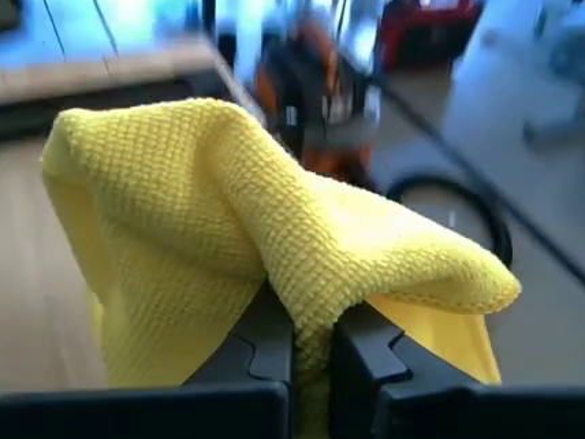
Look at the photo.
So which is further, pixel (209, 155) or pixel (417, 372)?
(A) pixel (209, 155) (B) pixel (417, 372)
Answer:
(A)
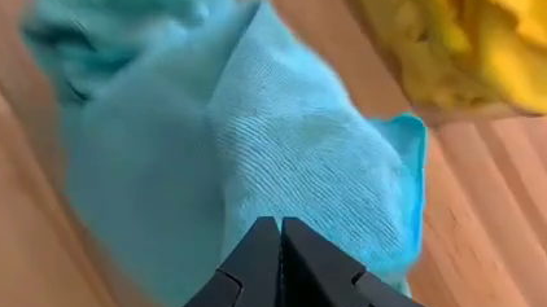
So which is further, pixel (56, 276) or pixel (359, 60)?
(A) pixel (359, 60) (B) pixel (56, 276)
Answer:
(A)
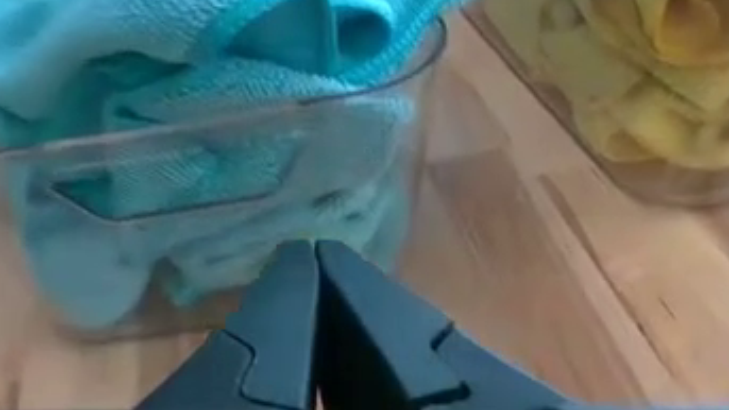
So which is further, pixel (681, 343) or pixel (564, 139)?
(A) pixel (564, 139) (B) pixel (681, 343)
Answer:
(A)
